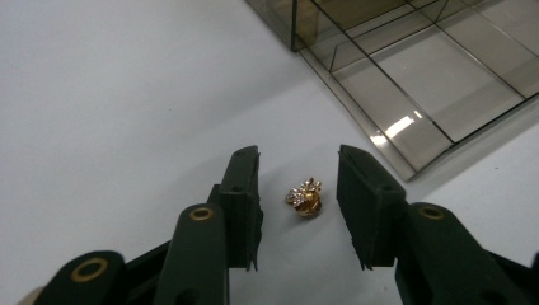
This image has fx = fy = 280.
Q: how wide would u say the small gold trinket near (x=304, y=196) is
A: Somewhere near 1.3 cm.
